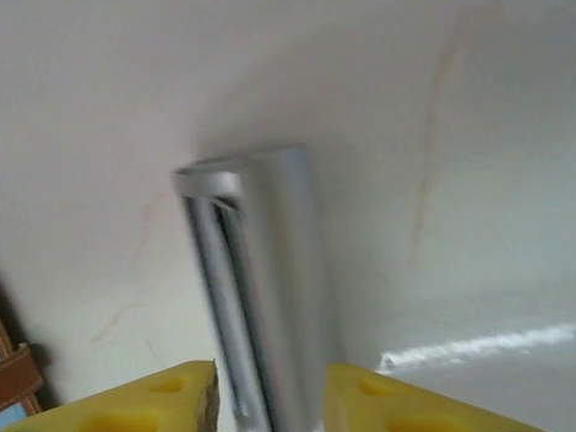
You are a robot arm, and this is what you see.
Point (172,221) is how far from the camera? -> 0.187 metres
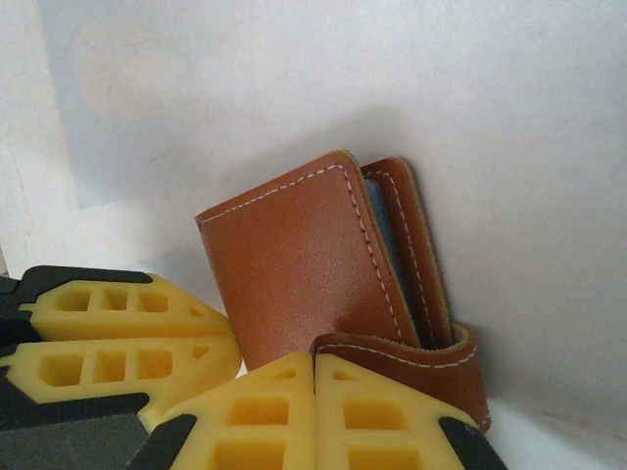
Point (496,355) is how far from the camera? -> 0.087 metres
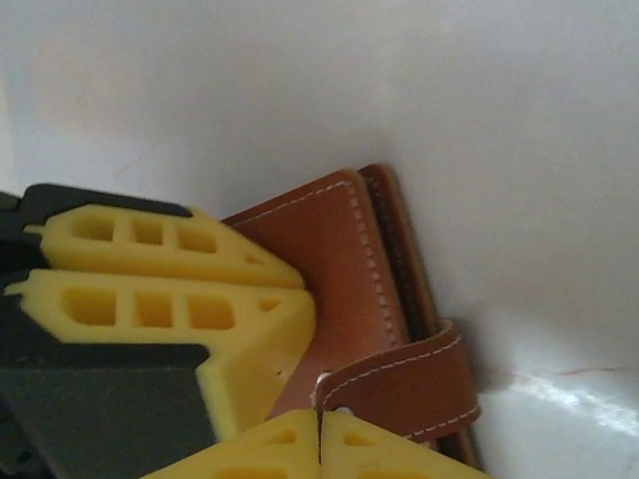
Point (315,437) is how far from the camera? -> 0.078 metres
